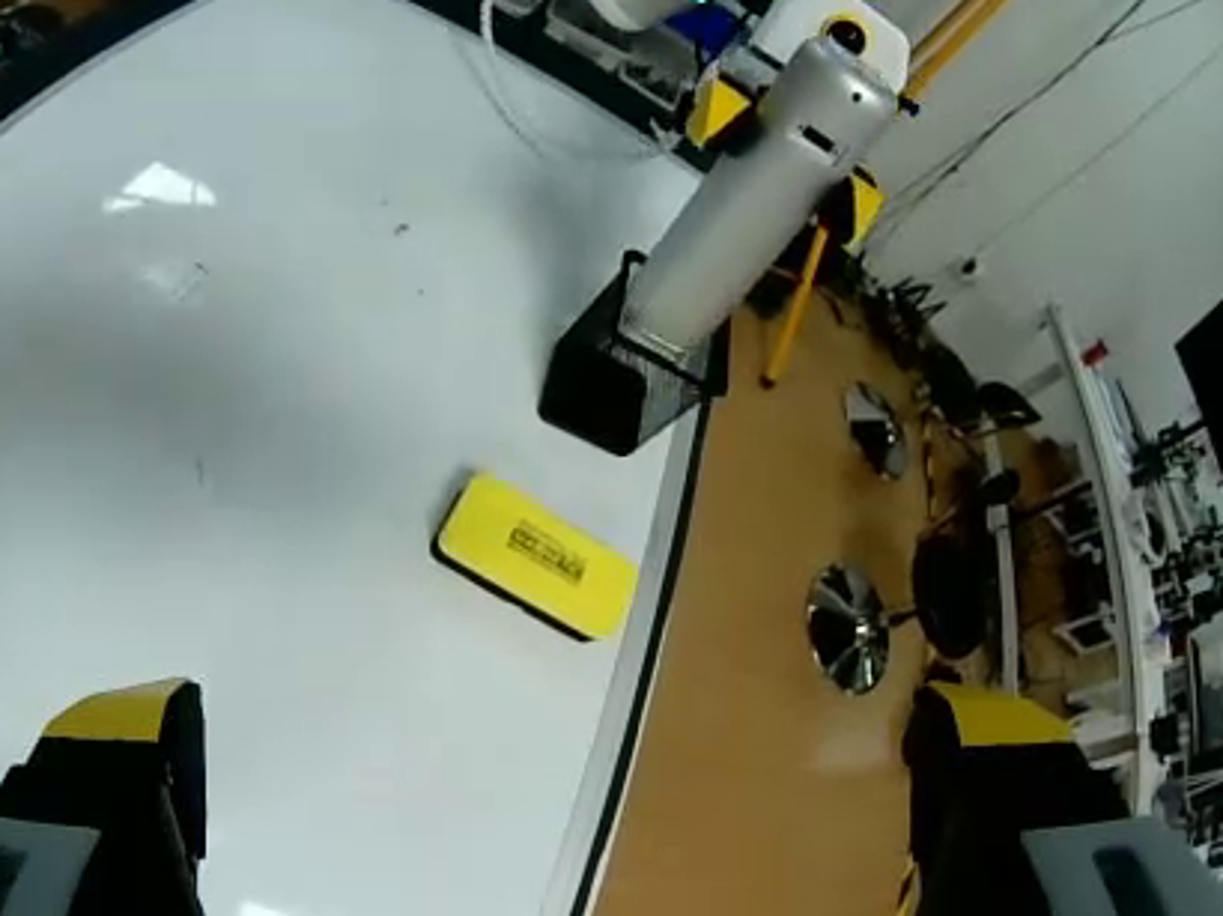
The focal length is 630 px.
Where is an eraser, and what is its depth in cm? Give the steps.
Position in the image: (538, 553)
Opposite edges: (449, 507), (628, 613)
Size in the image = sqrt((628 - 449)^2 + (613 - 507)^2) = 208 px
Real size ≈ 11.7 cm
Distance = focal length * real size / size in the image = 630 * 11.7 / 208 = 35.4 cm
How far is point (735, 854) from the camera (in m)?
1.103
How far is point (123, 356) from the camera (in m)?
0.290
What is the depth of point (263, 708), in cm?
25.2
